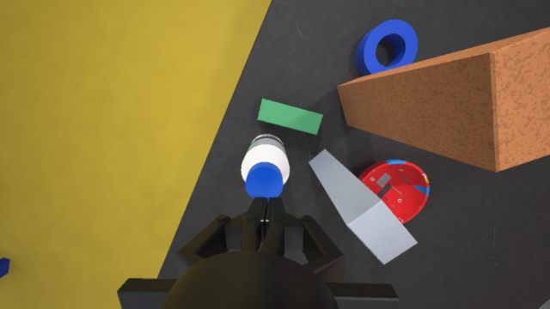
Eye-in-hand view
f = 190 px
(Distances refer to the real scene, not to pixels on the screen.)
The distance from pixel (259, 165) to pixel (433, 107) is 11.4 centimeters.
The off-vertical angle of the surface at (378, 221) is 90 deg.
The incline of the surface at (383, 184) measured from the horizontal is 0 deg.
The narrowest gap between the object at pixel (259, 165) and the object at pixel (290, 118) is 1.6 centimeters.
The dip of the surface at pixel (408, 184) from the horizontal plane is 49 deg.
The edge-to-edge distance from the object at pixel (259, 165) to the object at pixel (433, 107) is 8.5 centimeters.
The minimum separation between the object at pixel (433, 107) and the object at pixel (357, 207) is 4.1 centimeters.
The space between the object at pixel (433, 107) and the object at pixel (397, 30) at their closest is 0.5 centimeters.
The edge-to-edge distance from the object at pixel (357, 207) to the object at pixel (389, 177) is 0.5 centimeters.
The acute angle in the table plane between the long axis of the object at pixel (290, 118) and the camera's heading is 72 deg.
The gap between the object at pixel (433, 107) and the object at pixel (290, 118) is 3.0 centimeters.
